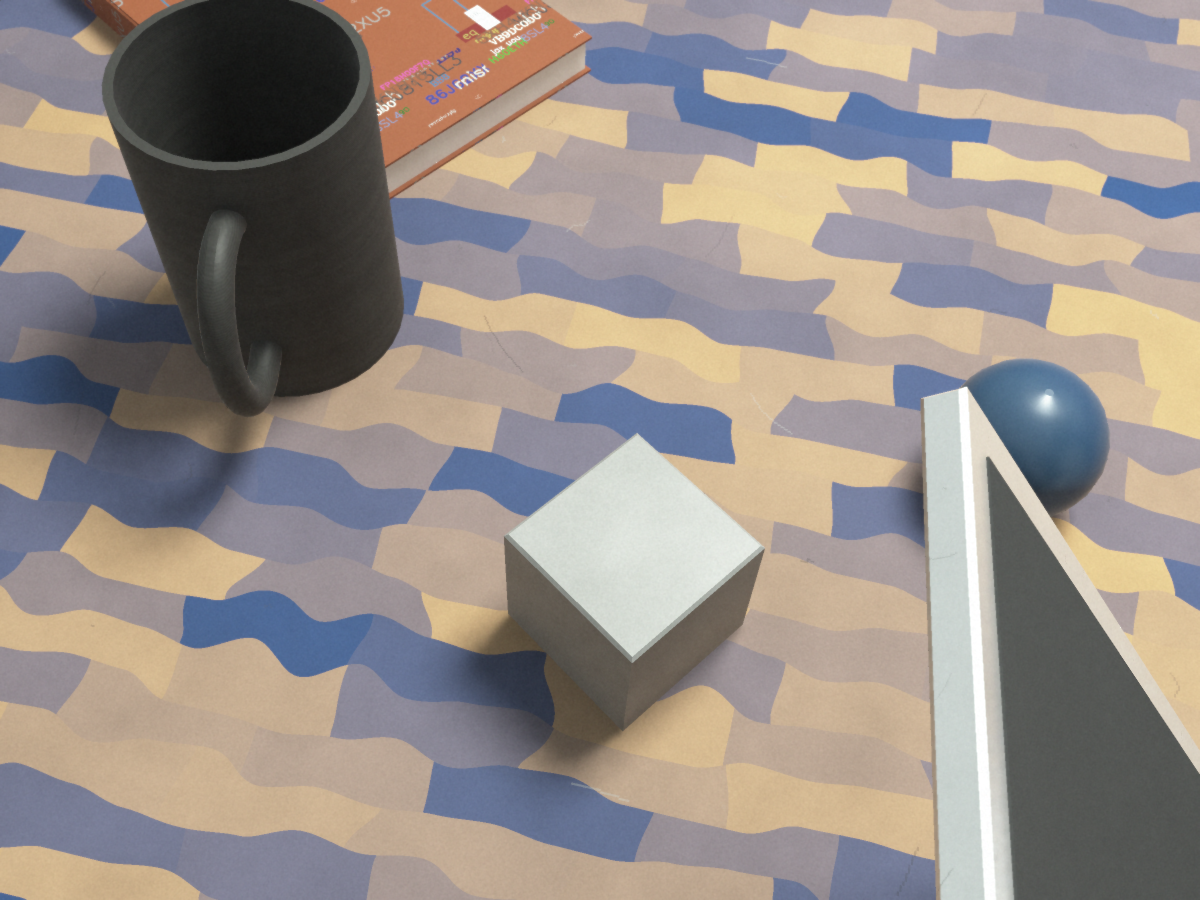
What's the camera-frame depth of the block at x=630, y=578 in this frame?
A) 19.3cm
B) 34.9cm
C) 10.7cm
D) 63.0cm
B
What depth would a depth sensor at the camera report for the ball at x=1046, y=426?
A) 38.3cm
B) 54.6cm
A
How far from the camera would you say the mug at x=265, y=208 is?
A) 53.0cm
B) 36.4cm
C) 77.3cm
B
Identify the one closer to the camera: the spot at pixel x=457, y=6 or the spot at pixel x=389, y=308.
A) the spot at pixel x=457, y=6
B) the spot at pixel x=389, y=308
B
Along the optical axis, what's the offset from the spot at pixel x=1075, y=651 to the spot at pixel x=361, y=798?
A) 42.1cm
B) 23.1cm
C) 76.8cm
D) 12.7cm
D
